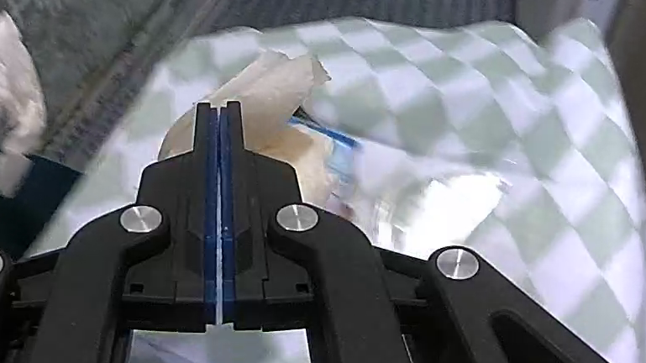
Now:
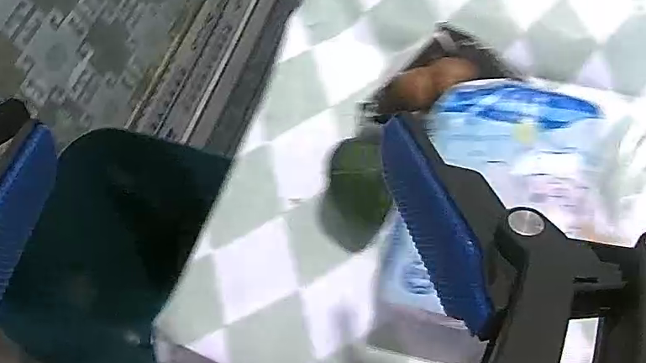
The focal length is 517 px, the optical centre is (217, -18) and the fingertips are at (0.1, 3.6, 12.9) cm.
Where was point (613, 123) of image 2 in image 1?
[391, 172]
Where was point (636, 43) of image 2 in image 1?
[426, 115]
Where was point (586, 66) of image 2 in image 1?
[379, 127]
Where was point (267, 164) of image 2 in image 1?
[121, 161]
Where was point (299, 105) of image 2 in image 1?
[152, 124]
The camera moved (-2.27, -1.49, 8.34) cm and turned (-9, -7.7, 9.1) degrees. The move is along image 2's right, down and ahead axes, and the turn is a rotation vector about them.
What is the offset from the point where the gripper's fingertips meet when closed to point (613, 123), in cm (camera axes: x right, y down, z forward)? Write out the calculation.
Match in image 1: (391, 172)
Lens distortion: too large to triangulate
Estimated depth ≈ 15.5 cm
Right of the camera ≈ 15.8 cm
Down from the camera ≈ 5.6 cm
Offset = (right, down, depth) - fingertips = (15.8, 5.6, 15.5) - (0.1, 3.6, 12.9) = (15.7, 2.0, 2.6) cm
Between the fingers? no
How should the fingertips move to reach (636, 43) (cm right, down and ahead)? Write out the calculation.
Match in image 1: (426, 115)
Lens distortion: too large to triangulate
Estimated depth ≈ 16.2 cm
Right of the camera ≈ 17.5 cm
Down from the camera ≈ 2.5 cm
Offset = (right, down, depth) - fingertips = (17.5, 2.5, 16.2) - (0.1, 3.6, 12.9) = (17.4, -1.1, 3.3) cm
Between the fingers? no
